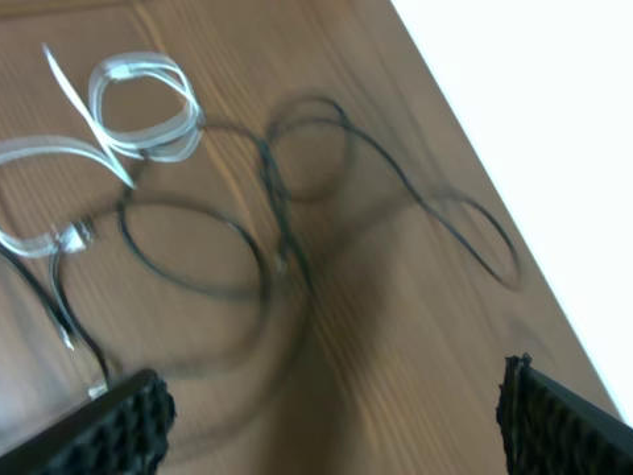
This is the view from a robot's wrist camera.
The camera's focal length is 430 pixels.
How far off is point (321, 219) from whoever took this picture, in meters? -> 0.45
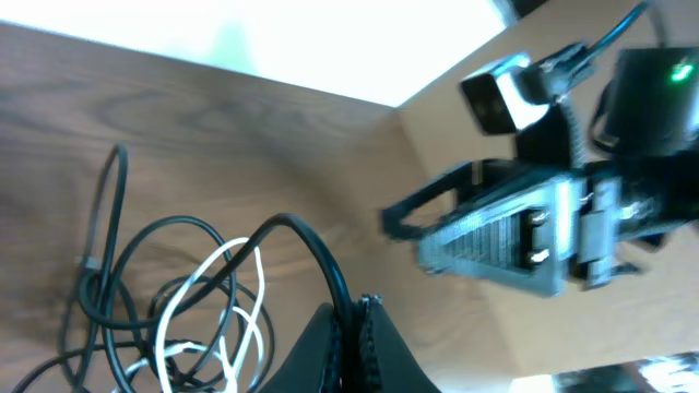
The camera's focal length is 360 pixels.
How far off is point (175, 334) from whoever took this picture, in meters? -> 0.35
